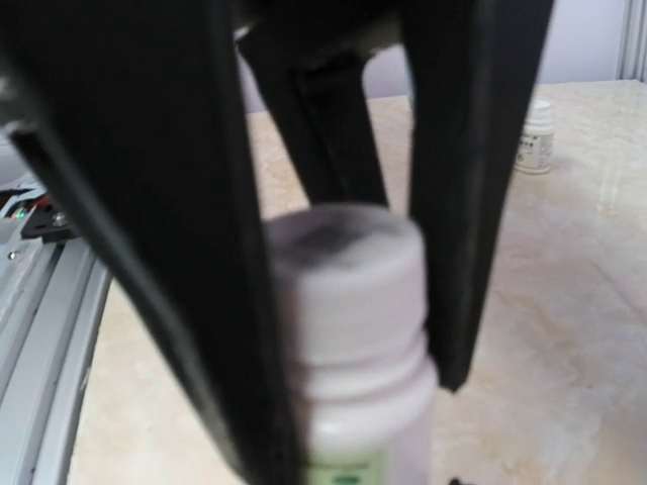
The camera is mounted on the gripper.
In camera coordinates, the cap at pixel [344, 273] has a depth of 5.8 centimetres.
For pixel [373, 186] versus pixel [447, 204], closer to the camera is pixel [447, 204].
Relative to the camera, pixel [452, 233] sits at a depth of 7.0 centimetres.
